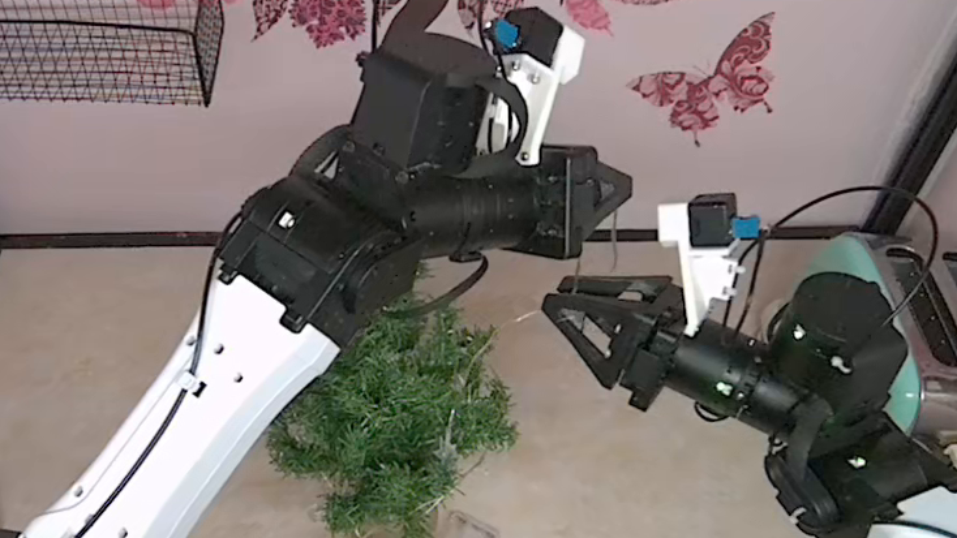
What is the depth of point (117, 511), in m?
0.460
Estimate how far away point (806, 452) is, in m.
0.589
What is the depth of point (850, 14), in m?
1.069
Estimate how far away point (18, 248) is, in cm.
125.4
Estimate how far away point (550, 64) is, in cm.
57.4
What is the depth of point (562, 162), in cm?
55.1
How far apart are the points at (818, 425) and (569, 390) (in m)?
0.498
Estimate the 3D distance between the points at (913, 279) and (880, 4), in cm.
32.2
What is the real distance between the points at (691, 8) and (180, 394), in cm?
82.2
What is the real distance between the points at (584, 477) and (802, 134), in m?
0.536
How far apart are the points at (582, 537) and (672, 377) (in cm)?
36.0
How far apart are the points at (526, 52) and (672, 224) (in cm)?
16.0
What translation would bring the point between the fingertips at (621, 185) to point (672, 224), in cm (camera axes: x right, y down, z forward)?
3.1, 2.8, -1.4
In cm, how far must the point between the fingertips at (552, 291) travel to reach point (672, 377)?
10.9
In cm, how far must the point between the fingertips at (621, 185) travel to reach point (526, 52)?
13.2
